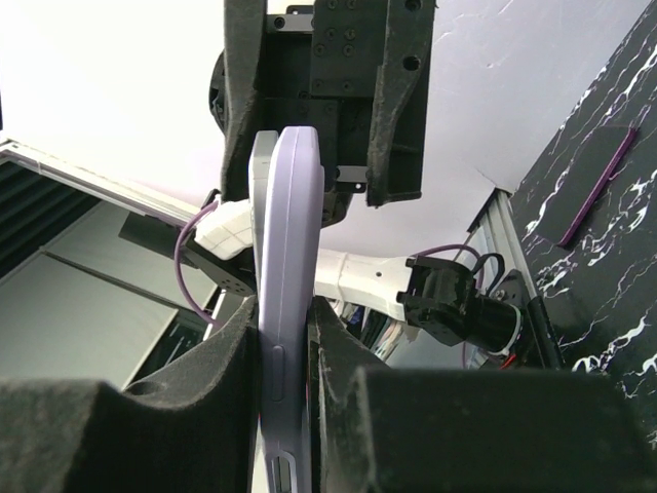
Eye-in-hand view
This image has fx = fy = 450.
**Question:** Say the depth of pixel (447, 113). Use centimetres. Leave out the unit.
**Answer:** 71.8

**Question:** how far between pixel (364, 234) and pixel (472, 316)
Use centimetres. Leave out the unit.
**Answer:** 38.1

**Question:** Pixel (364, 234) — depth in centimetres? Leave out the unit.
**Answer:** 86.9

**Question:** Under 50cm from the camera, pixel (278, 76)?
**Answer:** Yep

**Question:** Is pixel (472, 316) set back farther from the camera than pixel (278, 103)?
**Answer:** Yep

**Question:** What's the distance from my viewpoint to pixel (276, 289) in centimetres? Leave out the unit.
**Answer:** 10.7

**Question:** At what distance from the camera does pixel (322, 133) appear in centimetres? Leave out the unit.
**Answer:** 23.6

